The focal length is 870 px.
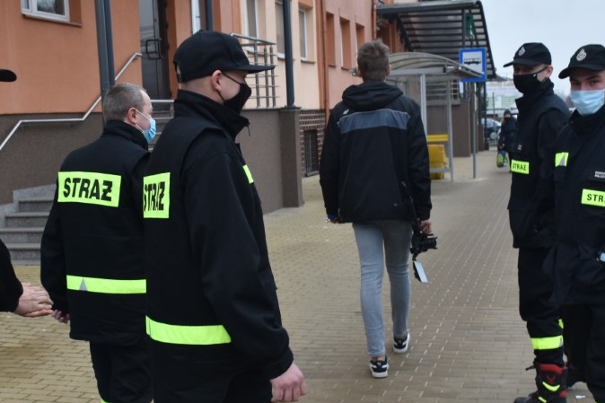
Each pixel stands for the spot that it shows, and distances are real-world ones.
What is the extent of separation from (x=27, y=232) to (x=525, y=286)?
7.00m

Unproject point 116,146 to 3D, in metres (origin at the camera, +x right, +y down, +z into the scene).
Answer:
(-0.84, -0.25, 3.91)

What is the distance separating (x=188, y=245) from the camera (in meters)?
2.87

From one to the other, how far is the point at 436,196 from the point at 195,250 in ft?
55.6

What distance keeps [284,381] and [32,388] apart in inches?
139

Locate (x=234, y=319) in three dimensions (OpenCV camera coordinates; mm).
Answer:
(-214, 371, 2727)

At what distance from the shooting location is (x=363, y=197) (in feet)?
19.0

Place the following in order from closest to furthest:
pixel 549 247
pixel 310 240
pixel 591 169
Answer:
pixel 591 169, pixel 549 247, pixel 310 240

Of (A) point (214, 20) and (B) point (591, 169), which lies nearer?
(B) point (591, 169)

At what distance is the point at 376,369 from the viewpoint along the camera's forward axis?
588 centimetres

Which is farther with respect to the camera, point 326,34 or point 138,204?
point 326,34

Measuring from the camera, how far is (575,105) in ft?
13.0

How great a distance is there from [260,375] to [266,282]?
322 millimetres

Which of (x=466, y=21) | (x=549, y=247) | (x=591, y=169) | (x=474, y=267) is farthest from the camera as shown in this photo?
(x=466, y=21)

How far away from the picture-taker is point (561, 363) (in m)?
4.99

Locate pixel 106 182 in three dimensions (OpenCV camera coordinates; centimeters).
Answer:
(-87, -8, 384)

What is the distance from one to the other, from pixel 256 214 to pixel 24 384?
12.1 feet

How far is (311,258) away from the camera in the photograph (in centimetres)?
1110

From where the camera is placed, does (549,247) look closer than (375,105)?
Yes

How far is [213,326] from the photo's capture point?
2853 mm

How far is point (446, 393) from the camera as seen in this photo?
5.51 m

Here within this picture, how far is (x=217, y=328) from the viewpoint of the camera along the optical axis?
9.35ft

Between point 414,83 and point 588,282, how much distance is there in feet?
67.7
